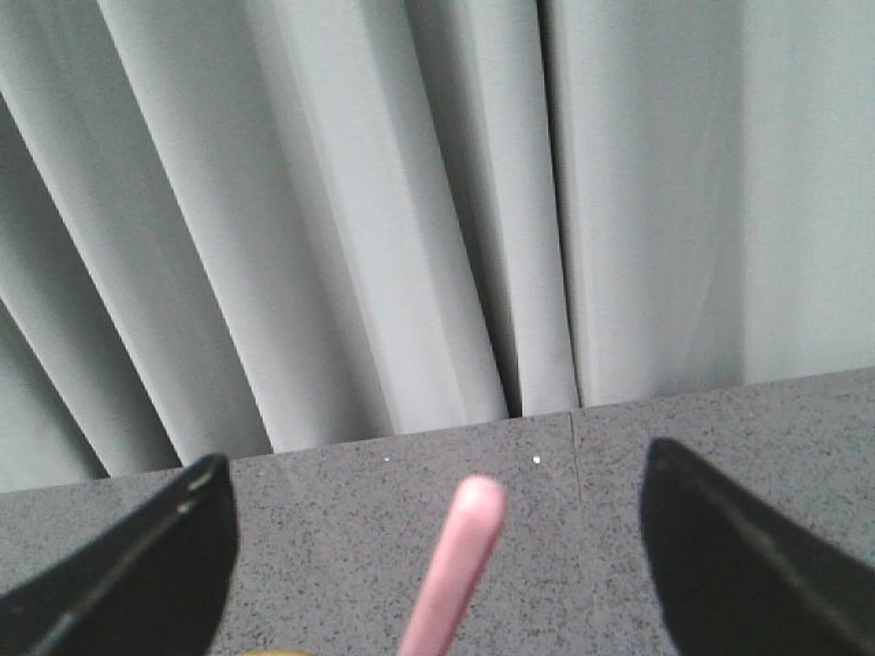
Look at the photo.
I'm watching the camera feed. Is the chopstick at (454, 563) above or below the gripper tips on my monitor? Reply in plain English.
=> In the 2D image, the chopstick at (454, 563) is below the gripper tips.
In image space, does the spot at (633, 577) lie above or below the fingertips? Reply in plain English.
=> The spot at (633, 577) appears below the fingertips in the shot.
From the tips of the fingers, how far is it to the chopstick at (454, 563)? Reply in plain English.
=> The gap between the jaw tips and the chopstick at (454, 563) is about 0.5 in.
